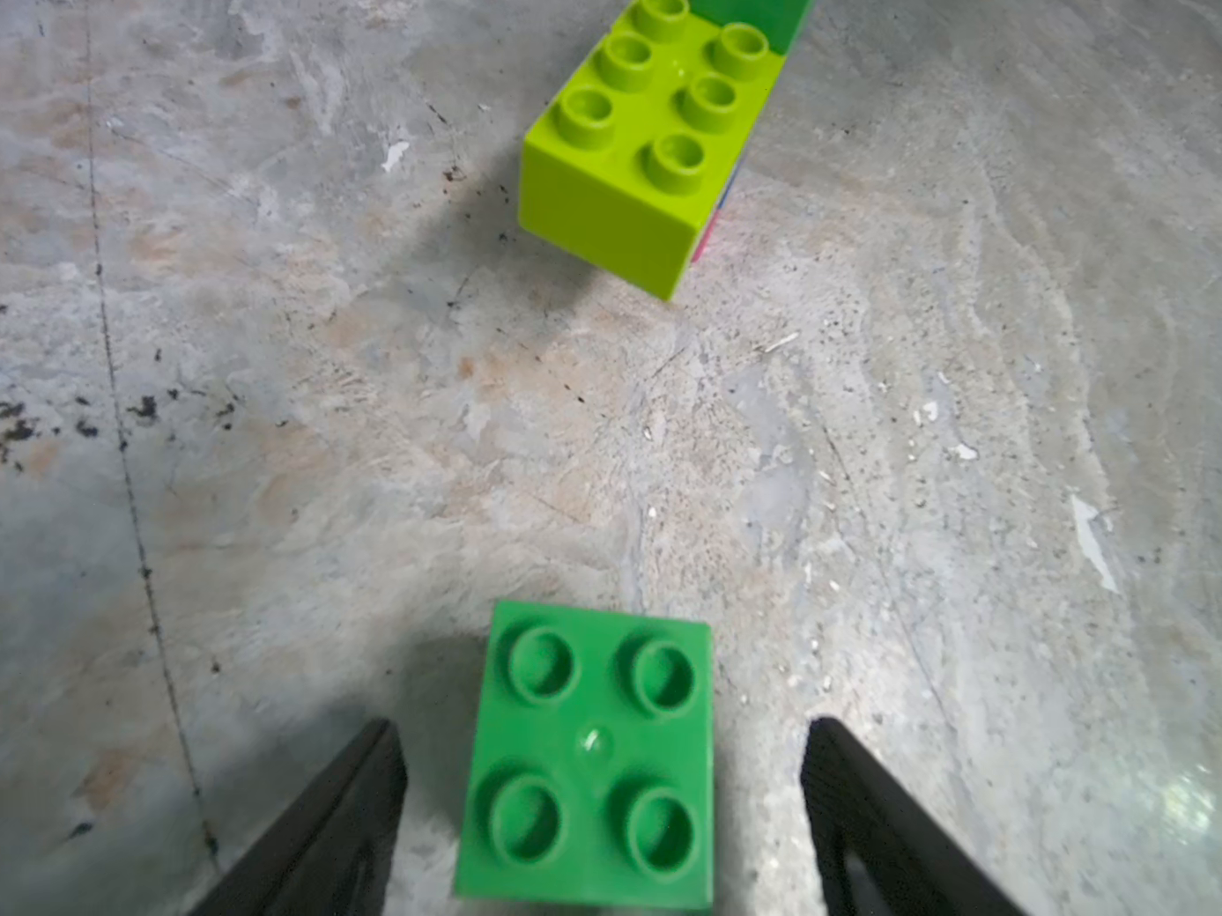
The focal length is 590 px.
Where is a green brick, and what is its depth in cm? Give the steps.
Location: (588, 822)
Edges: (474, 748), (712, 763)
Span in the image = sqrt((712 - 474)^2 + (763 - 748)^2) = 238 px
Actual span ≈ 3.0 cm
Depth = focal length * actual span / span in the image = 590 * 3.0 / 238 = 7.4 cm
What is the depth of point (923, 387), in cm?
15.8
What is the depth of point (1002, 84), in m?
0.23
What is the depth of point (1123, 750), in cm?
12.6
